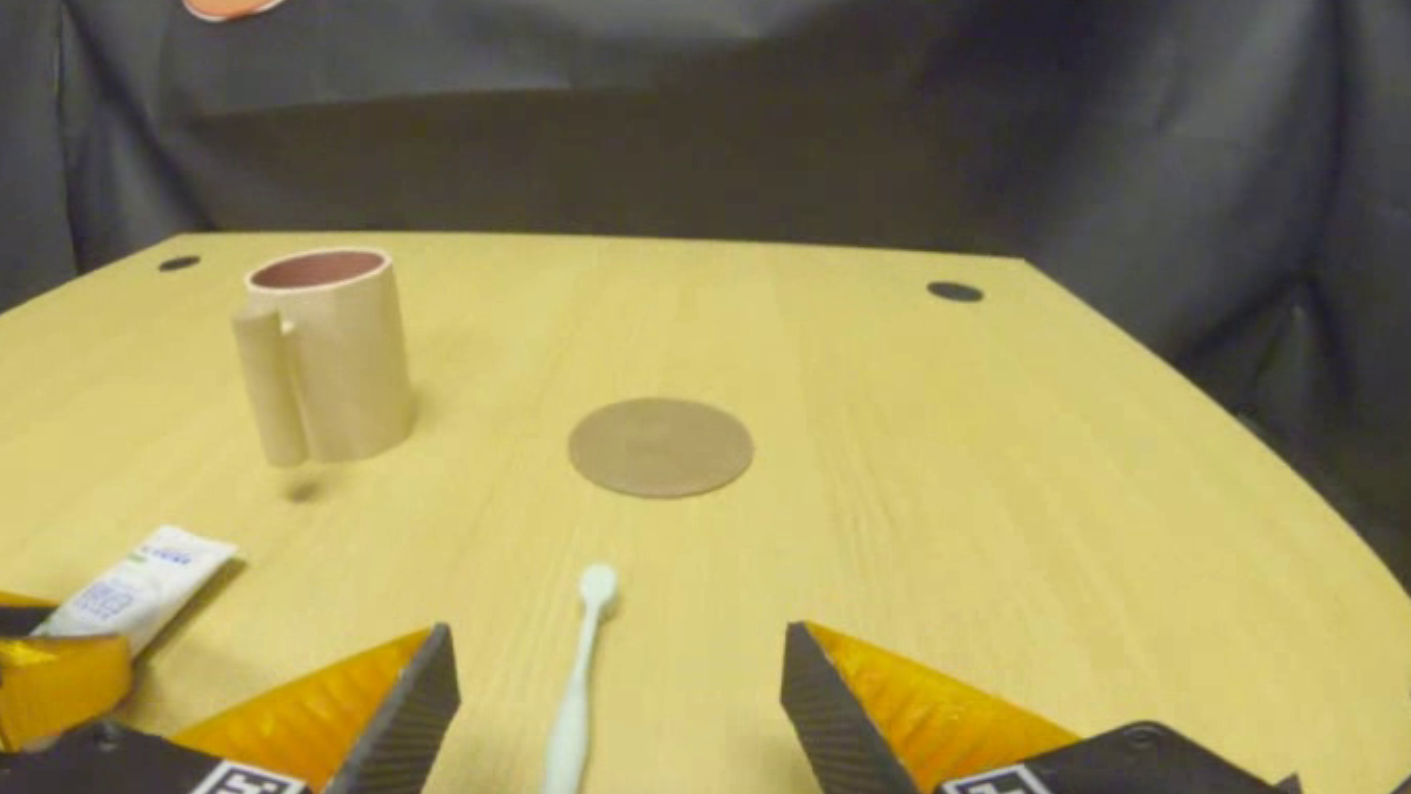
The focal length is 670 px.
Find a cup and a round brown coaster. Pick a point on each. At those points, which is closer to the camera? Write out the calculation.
Cup: pixel (316, 323), depth ≈ 26.2 cm
Round brown coaster: pixel (657, 447), depth ≈ 31.0 cm
Comparison: 26.2 < 31.0
Closer: cup
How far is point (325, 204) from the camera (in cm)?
76.2
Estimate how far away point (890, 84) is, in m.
0.585
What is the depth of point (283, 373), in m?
0.238
